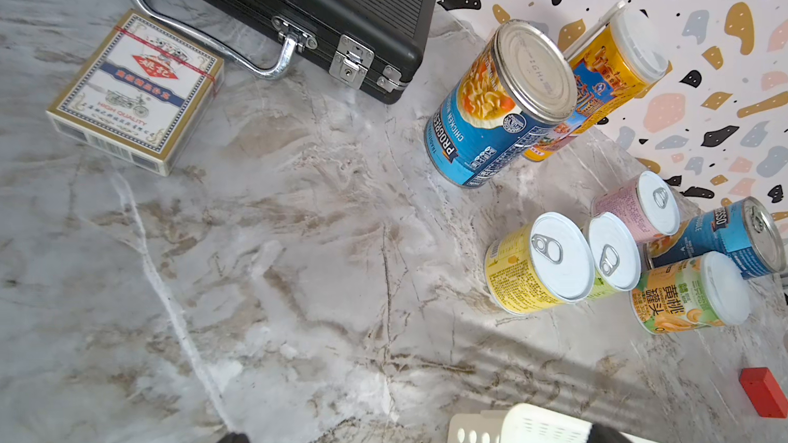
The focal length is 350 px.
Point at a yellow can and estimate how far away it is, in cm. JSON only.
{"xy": [538, 265], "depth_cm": 28.2}
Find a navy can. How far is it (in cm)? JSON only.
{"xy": [514, 96], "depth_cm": 25.4}
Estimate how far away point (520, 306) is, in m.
0.316
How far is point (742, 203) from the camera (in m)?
0.396
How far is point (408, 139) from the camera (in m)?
0.333
